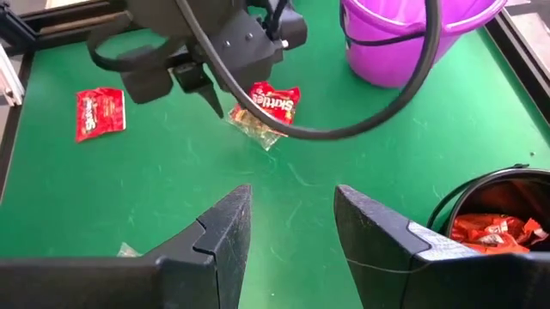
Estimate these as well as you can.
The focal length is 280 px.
Relative to the gripper, the black cup near (493,214) is on the right.
The up/down offset of the black cup near (493,214) from the tool axis, in the gripper frame, is 9.3 cm down.
Measured along the approach axis, the fingertips are short of the black cup near (493,214) by 13.3 cm.
